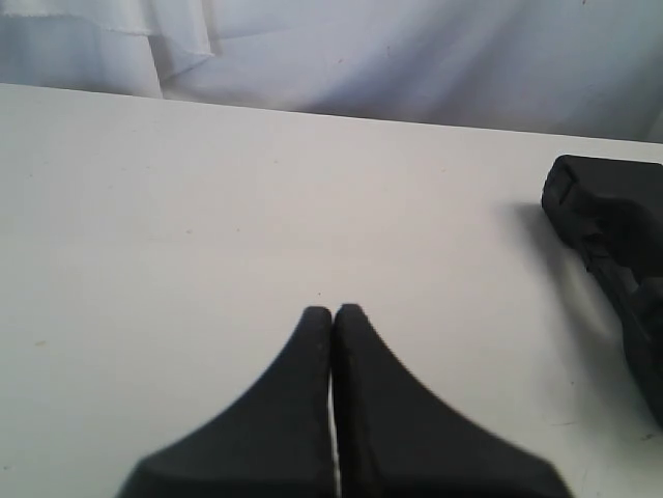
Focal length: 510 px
Say how far the spot at pixel (611, 353) is from the spot at pixel (346, 244). [inches] Digits only.
8.5

Between the spot at pixel (346, 244) and the spot at pixel (226, 46), how much farther out is the latter? [inches] Digits only.
15.1

From where the camera sits, does the spot at pixel (471, 205) lie nearer than the spot at pixel (611, 353)? Yes or no?
No.

